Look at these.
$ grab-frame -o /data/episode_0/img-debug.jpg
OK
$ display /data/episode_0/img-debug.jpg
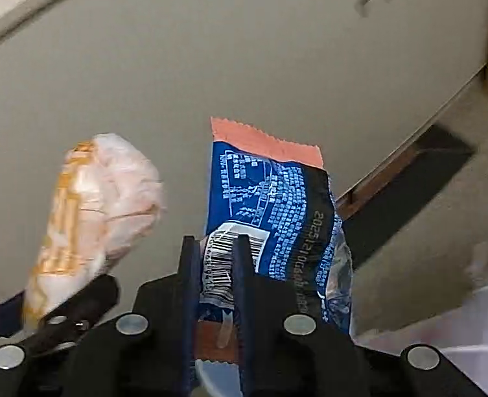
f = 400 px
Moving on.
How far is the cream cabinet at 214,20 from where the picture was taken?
489 millimeters

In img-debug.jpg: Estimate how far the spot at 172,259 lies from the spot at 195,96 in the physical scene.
349 millimeters

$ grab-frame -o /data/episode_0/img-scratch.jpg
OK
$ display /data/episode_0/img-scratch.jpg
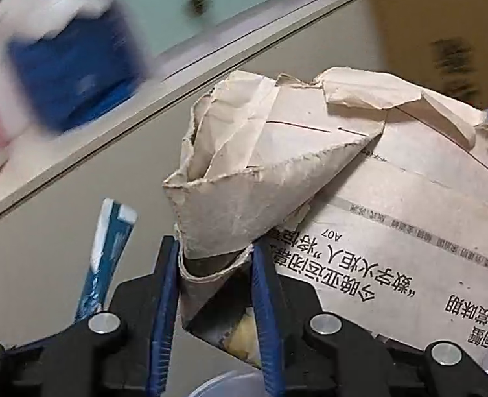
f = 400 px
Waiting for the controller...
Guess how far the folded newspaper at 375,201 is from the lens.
120 millimeters

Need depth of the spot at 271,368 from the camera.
76 millimeters

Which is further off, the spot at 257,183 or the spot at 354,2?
the spot at 354,2

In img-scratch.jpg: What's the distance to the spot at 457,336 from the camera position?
108 millimeters

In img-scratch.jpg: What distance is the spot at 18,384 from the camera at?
62 millimeters

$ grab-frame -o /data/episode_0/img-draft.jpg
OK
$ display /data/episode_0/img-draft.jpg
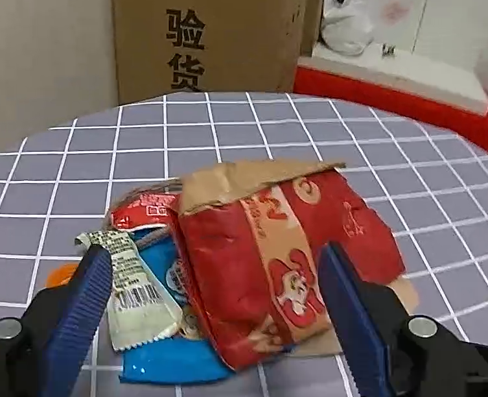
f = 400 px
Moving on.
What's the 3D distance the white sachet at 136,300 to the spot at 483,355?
143 millimeters

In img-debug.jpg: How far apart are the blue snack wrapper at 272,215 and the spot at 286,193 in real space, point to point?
10 millimeters

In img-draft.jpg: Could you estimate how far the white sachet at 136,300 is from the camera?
173 millimeters

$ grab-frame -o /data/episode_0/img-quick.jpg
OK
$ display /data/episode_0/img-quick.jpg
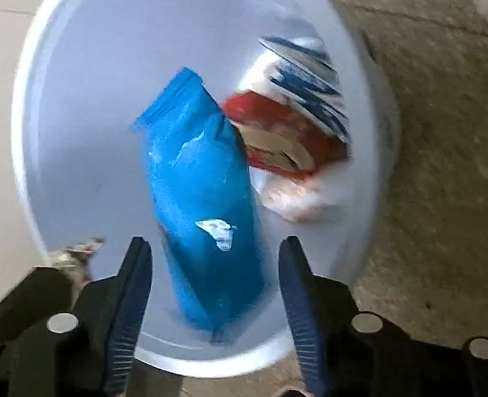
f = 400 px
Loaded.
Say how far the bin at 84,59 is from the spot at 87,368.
233 millimeters

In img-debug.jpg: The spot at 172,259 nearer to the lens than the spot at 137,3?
no

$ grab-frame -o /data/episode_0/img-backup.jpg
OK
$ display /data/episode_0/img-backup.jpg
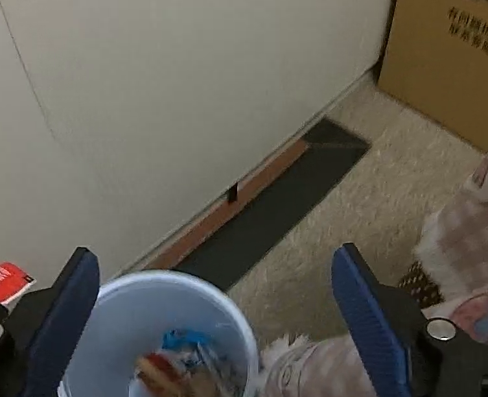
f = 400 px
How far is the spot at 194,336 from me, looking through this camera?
610 millimeters

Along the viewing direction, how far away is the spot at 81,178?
486 millimeters

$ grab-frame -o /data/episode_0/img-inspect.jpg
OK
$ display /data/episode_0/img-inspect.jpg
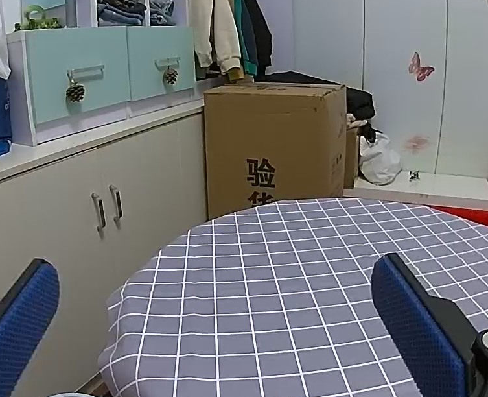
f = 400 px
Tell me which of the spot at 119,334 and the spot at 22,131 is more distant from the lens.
the spot at 22,131

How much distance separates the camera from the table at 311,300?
457 millimeters

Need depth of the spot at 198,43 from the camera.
1426 millimeters

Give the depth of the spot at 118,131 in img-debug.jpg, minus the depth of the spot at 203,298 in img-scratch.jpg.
402 millimeters

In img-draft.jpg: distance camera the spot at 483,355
72 millimeters

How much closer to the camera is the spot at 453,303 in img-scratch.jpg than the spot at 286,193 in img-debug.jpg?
29 millimeters

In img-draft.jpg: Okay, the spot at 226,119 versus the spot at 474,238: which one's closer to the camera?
the spot at 474,238

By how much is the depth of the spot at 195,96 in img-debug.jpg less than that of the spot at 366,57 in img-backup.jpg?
441 millimeters

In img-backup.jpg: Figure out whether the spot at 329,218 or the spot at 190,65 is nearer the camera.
the spot at 190,65

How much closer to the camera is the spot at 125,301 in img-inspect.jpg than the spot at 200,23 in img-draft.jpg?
422 millimeters

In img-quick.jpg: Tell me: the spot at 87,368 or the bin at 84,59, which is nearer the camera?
the spot at 87,368

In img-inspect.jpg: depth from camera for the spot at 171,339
397 millimeters

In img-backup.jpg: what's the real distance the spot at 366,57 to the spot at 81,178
822 millimeters

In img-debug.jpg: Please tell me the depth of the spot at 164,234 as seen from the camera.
709 millimeters

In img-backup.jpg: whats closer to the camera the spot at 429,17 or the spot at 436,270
the spot at 436,270

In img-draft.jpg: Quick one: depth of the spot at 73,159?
268 millimeters

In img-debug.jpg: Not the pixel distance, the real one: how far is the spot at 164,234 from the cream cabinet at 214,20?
385 millimeters

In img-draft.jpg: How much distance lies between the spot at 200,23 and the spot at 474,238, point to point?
810 millimeters

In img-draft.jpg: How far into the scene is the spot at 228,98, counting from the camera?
345 millimeters

